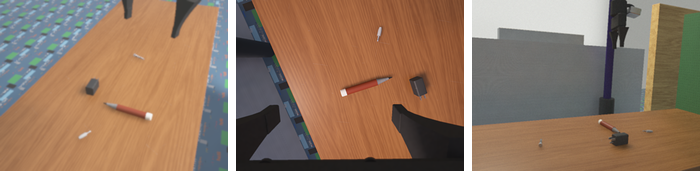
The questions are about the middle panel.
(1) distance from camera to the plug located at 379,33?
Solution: 38.9 cm
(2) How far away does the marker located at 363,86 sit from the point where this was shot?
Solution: 40.2 cm
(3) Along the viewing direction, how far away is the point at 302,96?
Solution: 41.6 cm
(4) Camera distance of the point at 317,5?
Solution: 37.6 cm
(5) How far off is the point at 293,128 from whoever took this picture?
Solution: 106.5 cm
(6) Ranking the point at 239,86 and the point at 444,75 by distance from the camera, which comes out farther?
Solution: the point at 239,86
